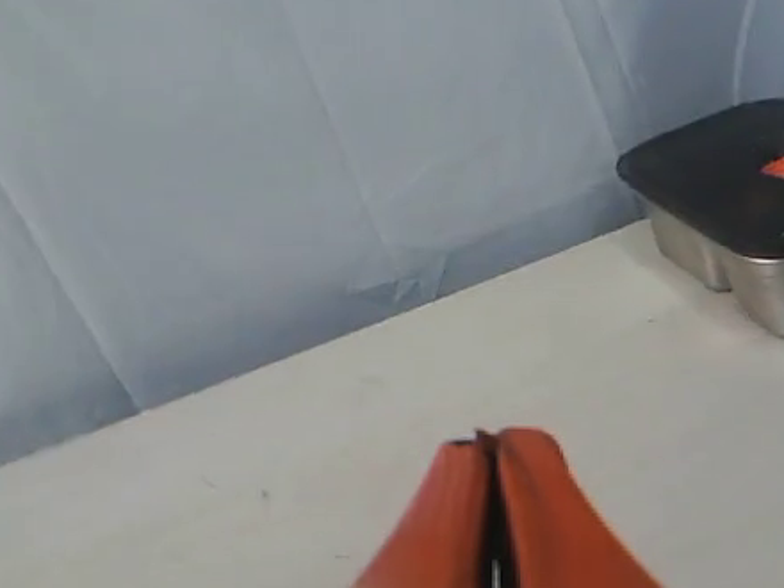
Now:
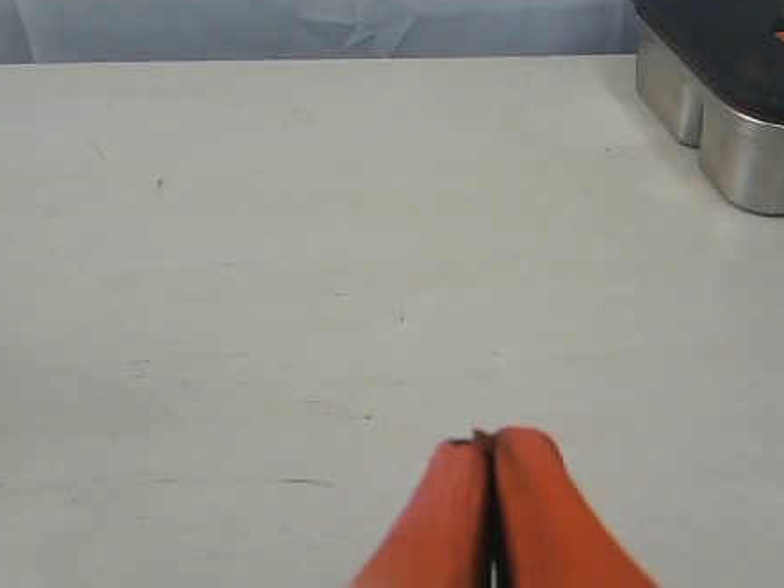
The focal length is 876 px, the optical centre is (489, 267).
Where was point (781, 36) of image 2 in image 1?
[768, 170]
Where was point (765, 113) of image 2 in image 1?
[777, 250]
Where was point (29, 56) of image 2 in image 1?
[133, 407]
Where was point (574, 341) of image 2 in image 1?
[675, 529]
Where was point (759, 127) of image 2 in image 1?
[776, 265]
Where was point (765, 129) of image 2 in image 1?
[782, 265]
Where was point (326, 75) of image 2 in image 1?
[385, 336]
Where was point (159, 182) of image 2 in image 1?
[267, 493]
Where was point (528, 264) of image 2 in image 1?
[611, 462]
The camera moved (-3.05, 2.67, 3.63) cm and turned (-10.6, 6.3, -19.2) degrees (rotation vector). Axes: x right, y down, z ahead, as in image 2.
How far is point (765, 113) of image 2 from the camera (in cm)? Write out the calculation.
In image 1: (777, 250)
Lens distortion: small
With the camera's turn undone = (777, 250) rotated by (10.6, -6.3, 19.2) degrees = (694, 170)
Parallax in x = 694 - 765 = -71 px
Pixels from centre = 694 - 489 = 205 px
Depth = (focal length · move right - pixels from centre · move ahead) / parallax = (876 · (-3.05) - 205 · 3.63) / (-71) = (-2671.8 - 744.15) / (-71) = -3415.95 / (-71) = 48.1 cm
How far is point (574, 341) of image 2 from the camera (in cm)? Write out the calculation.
In image 1: (675, 529)
Lens distortion: small
With the camera's turn undone = (675, 529) rotated by (10.6, -6.3, 19.2) degrees = (507, 388)
Parallax in x = 507 - 574 = -67 px
Pixels from centre = 507 - 489 = 18 px
Depth = (focal length · move right - pixels from centre · move ahead) / parallax = (876 · (-3.05) - 18 · 3.63) / (-67) = (-2671.8 - 65.34) / (-67) = -2737.14 / (-67) = 40.9 cm
